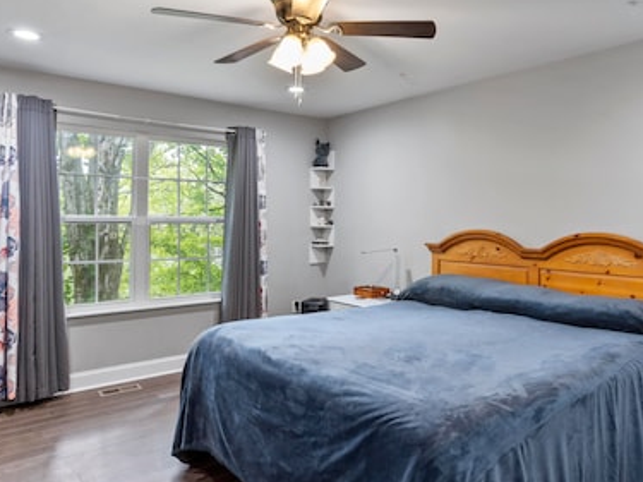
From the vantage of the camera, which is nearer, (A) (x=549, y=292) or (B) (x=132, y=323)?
(A) (x=549, y=292)

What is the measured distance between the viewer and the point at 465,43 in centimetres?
306

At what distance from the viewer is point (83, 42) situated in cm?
339

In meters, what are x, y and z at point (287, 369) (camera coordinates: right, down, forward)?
(-0.13, 0.55, 2.25)

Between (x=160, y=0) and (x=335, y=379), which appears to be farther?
(x=160, y=0)

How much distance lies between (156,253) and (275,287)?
1175 mm

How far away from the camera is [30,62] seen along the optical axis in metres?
3.88

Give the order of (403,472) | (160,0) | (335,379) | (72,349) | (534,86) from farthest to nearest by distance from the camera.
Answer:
(72,349)
(534,86)
(160,0)
(335,379)
(403,472)

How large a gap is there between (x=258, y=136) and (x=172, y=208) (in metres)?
1.02

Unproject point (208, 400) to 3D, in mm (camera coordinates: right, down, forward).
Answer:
(-566, 823, 2804)

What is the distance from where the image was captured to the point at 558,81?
3.30 meters

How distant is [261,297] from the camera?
16.3 ft

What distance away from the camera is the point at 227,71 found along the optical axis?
3843 mm

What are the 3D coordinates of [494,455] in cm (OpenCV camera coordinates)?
(53, 66, 152)

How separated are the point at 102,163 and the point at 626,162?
4052 mm

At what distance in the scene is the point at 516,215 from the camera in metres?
3.63

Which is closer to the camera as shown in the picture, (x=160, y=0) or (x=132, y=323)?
(x=160, y=0)

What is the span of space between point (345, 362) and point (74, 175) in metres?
3.22

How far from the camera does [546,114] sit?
3.39 m

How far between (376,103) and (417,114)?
498 mm

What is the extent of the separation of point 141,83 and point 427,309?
9.59ft

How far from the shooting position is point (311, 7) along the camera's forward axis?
7.16 ft

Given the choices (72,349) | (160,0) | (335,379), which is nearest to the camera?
(335,379)
